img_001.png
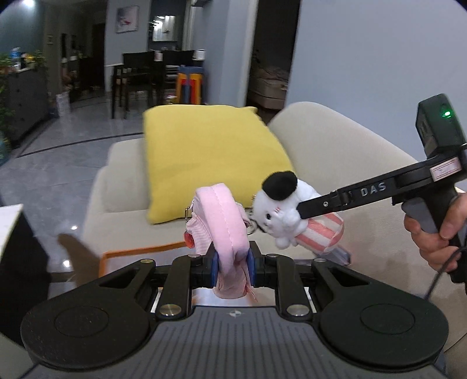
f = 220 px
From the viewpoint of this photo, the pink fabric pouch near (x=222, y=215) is 13.3 cm away.
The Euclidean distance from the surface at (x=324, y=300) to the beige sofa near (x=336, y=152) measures 57.6 cm.
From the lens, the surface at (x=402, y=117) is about 51.5 cm away.
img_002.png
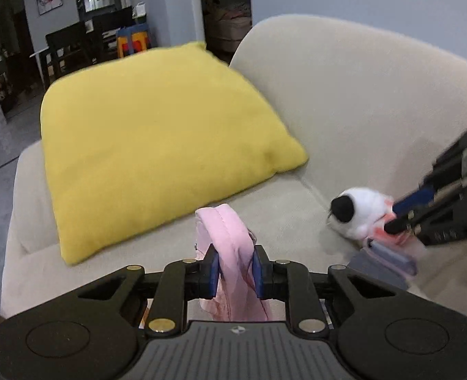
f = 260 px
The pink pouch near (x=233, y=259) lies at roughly 12.4 cm from the camera.
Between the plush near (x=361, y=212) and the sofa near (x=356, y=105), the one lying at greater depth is the sofa.
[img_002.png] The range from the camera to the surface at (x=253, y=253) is 12.6 cm.
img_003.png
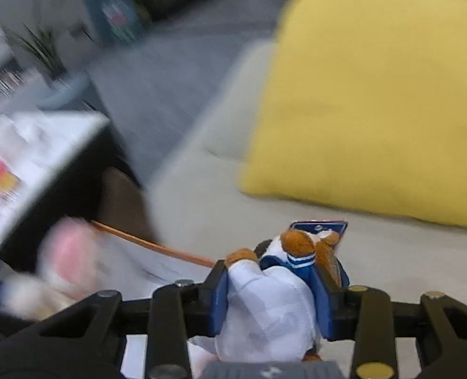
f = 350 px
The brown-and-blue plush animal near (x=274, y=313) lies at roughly 11.5 cm from the camera.
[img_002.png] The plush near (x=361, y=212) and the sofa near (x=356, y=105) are 17.1 cm apart.
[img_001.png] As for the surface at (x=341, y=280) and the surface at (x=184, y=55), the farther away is the surface at (x=184, y=55).
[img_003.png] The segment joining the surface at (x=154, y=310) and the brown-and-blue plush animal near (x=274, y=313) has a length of 4.8 cm.
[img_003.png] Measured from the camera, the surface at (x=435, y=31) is 41.2 cm away.
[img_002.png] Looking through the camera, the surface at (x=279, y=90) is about 48.3 cm away.
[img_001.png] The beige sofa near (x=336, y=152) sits 56.2 cm from the camera.
